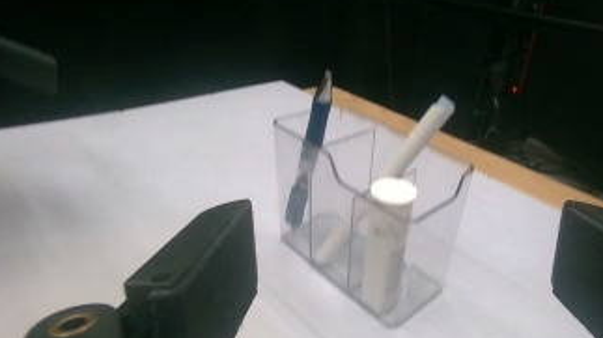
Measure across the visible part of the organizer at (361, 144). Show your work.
Real size: about 13.3 cm
Edge pixels: (278, 178), (450, 254)
Apparent size = sqrt((450 - 278)^2 + (254 - 178)^2) = 188 px
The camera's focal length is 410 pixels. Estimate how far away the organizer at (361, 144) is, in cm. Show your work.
Distance from the camera = focal length * real size / apparent size = 410 * 13.3 / 188 = 29.0 cm
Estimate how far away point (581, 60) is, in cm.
166.1
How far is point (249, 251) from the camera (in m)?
0.090
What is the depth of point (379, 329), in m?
0.261
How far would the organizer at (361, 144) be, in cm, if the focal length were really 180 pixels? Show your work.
Distance from the camera = focal length * real size / apparent size = 180 * 13.3 / 188 = 12.7 cm
